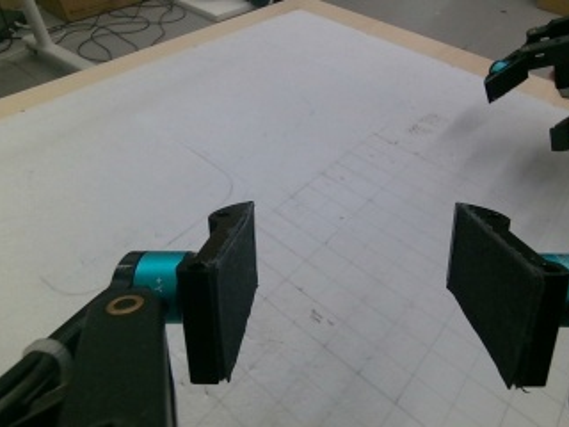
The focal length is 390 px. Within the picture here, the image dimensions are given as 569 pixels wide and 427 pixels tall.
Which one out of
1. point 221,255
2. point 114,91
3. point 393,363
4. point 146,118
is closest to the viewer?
point 221,255

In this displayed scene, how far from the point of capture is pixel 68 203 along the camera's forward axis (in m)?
0.297

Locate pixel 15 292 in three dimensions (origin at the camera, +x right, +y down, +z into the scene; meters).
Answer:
(-0.162, 0.048, 0.246)

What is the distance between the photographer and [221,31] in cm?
52.9

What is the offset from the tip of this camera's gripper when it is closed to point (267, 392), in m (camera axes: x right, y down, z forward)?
(-0.028, 0.087, 0.092)

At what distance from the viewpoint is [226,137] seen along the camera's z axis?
35.5 centimetres

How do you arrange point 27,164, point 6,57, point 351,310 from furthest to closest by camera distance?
point 6,57 > point 27,164 > point 351,310

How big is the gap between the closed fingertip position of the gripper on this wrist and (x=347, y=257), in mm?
156

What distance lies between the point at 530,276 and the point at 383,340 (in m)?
0.170

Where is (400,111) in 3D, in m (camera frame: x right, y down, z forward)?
(0.122, -0.107, 0.393)

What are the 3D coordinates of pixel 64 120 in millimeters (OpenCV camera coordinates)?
(-200, -85, 369)

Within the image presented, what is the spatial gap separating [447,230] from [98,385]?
27.3 cm

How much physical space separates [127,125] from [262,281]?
21.3cm

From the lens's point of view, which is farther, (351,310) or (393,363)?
(351,310)

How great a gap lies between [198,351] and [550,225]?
0.310 metres

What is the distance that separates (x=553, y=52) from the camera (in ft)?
0.965

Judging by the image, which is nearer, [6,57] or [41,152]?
[41,152]

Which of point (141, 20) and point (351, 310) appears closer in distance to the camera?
point (351, 310)

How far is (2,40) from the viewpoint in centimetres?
188.4

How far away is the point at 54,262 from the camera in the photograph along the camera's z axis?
0.261m

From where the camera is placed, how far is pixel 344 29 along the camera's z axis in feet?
1.750

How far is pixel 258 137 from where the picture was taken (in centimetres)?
35.6

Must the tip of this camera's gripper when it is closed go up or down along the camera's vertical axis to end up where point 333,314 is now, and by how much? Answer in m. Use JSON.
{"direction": "down", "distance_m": 0.054}

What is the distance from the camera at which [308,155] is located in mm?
339

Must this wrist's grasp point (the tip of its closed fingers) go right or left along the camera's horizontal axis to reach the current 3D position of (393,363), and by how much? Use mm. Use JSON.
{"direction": "right", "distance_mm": 43}

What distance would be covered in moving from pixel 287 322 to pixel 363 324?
4.6 cm

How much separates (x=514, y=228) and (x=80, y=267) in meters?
0.310
